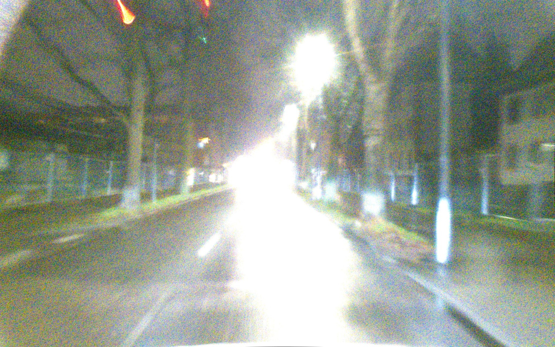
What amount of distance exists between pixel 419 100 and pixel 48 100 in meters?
35.0

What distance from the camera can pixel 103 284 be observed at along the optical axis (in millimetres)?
6320

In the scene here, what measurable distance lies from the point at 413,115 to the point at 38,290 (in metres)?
47.7

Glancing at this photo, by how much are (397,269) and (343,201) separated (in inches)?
604

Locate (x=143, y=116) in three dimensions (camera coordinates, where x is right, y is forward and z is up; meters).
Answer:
(-5.34, 17.95, 1.97)

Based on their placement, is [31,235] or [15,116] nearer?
[31,235]

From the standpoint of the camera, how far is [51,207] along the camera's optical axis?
1794 cm

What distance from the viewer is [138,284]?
6.23 m

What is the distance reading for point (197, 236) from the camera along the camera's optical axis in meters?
11.1

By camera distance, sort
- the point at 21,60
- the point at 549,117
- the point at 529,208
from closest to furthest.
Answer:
the point at 529,208 < the point at 21,60 < the point at 549,117

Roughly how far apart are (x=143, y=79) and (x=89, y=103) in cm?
213

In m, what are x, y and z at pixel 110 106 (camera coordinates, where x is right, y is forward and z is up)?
(-6.38, 17.39, 2.27)

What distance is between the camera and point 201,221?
15.3 meters

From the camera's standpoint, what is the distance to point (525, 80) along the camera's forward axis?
28.1m

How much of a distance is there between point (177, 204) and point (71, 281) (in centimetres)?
1709

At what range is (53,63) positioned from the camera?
55.4 ft

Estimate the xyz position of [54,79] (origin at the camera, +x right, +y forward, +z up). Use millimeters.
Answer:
(-8175, 16743, 3105)

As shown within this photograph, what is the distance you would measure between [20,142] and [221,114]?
24.9m

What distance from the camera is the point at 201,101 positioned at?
1661 inches

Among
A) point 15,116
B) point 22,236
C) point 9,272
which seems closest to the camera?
point 9,272

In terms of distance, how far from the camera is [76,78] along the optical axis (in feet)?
56.6

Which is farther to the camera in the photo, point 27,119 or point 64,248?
point 27,119

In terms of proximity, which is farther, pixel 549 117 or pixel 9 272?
pixel 549 117
